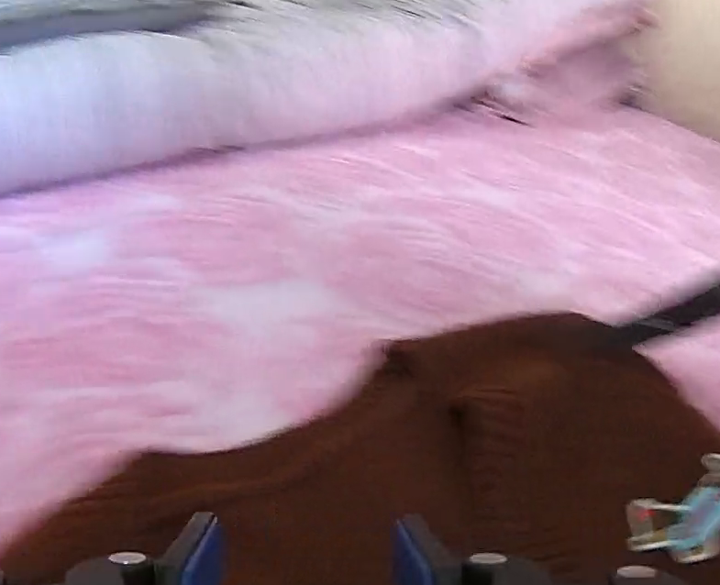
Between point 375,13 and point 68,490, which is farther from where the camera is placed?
point 375,13

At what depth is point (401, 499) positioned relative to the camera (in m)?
0.247

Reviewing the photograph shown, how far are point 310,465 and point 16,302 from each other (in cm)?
19.8

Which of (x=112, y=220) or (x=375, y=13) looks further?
(x=375, y=13)

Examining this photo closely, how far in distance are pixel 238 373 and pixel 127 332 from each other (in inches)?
2.58

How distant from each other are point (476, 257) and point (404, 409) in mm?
200

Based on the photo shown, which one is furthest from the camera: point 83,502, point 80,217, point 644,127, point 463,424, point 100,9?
point 644,127

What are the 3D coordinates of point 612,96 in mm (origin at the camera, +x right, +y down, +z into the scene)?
(413, -326, 1041)

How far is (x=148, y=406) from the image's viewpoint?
0.288m

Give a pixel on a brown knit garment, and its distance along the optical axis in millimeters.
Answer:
(415, 476), 260 millimeters

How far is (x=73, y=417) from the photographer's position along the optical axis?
0.272 metres

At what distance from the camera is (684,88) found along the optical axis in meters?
1.075

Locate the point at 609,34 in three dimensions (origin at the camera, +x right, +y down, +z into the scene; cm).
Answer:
(39.4, -41.1, 97.7)

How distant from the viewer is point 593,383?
324 mm

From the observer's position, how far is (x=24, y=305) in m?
0.340

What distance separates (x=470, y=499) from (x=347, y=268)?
20.8 cm

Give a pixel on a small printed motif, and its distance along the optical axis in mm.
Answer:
(690, 508), 247 mm

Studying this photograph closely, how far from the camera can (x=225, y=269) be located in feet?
1.333

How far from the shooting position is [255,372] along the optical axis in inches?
12.74
